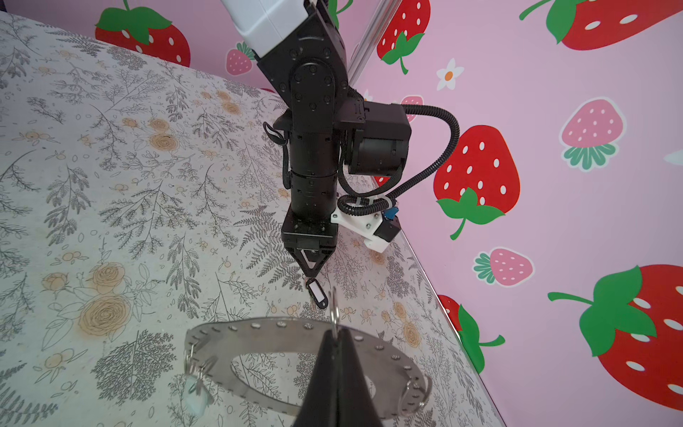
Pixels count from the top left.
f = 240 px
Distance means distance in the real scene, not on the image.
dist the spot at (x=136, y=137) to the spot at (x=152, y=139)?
0.021 metres
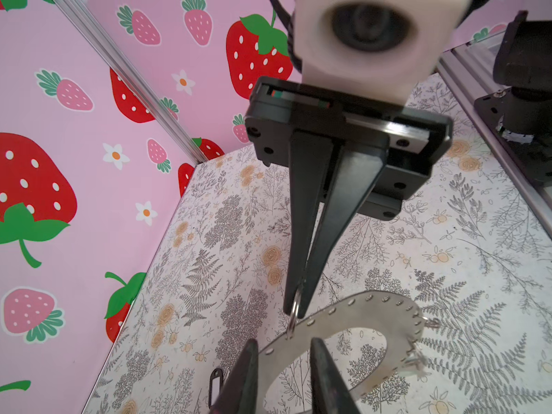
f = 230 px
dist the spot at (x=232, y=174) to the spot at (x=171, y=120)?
0.283 metres
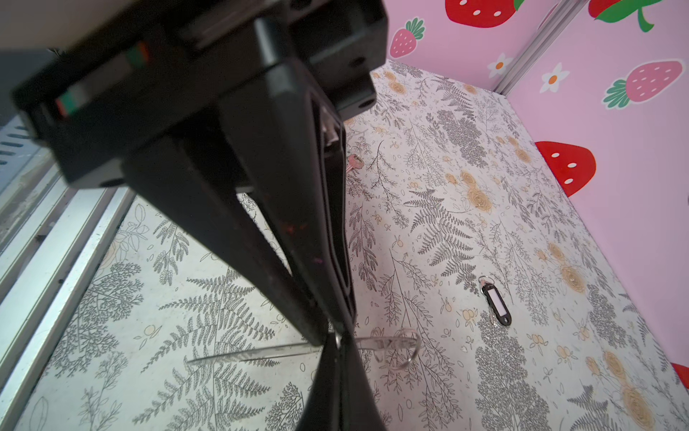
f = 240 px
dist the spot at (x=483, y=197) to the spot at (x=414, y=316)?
0.251 metres
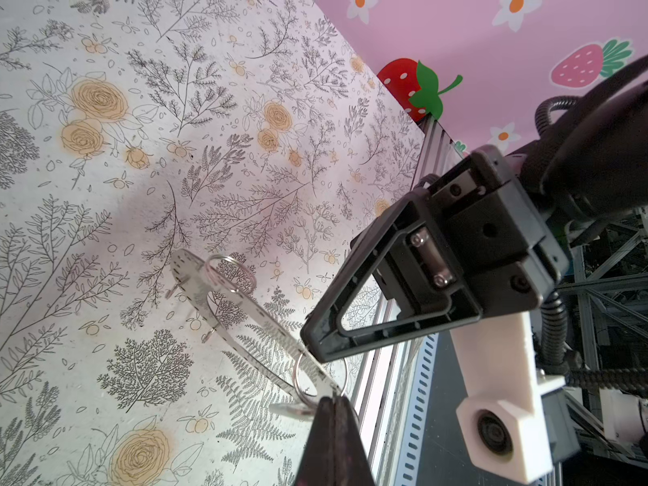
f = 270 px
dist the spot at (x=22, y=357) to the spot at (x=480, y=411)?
0.298 metres
